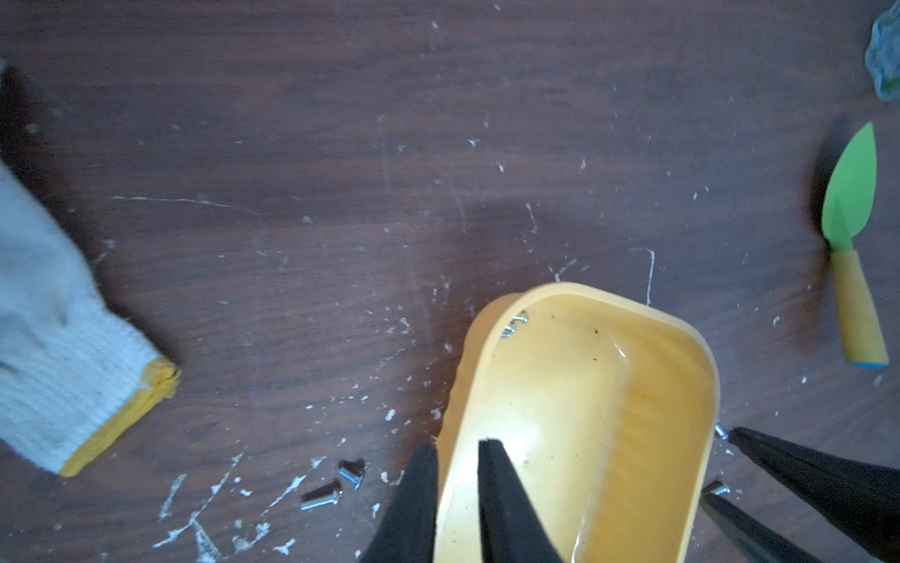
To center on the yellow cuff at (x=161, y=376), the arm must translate left.
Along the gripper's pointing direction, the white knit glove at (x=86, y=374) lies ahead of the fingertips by 61 millimeters.
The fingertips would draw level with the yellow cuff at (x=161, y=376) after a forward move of 63 millimeters.
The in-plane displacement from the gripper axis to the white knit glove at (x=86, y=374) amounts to 189 millimeters left and 26 millimeters down.
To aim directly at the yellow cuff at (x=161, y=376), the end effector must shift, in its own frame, down.
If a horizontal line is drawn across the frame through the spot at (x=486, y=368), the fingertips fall below it.
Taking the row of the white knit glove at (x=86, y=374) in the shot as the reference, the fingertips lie below it.
